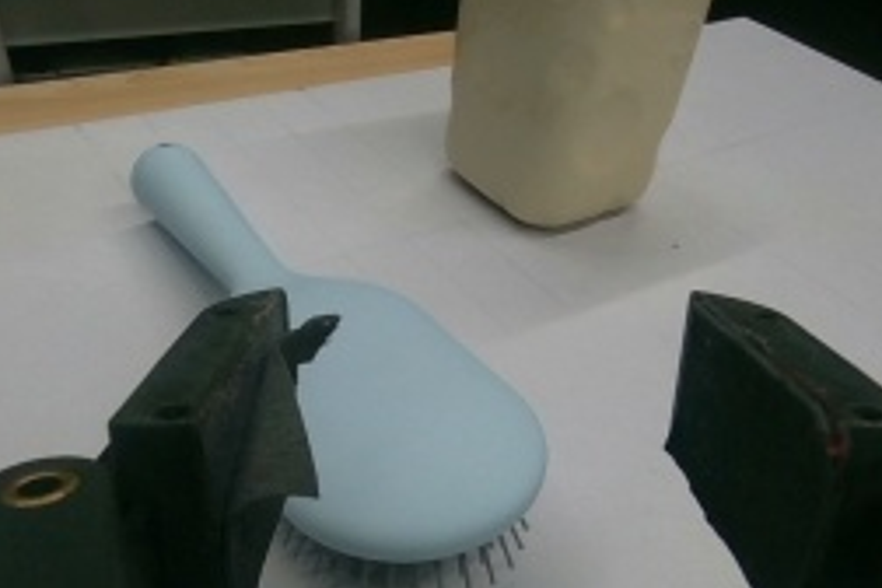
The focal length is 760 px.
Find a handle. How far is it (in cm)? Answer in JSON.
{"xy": [183, 197], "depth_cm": 28.1}
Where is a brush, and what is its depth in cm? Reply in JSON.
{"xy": [425, 432], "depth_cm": 18.9}
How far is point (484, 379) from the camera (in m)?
0.209
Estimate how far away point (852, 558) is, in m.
0.082
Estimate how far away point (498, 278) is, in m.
0.315
